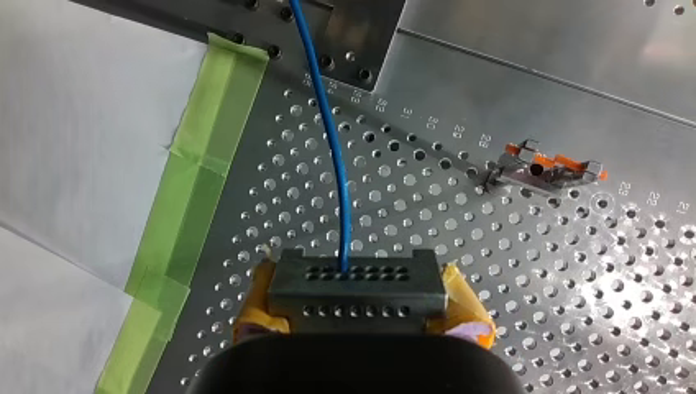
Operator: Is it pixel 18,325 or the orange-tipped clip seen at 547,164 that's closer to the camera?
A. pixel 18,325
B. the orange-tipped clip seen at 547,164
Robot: B
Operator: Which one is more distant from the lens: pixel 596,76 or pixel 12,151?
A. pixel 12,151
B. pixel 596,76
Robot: A
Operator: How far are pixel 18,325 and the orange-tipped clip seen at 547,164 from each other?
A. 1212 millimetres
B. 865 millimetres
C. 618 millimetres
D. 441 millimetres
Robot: D
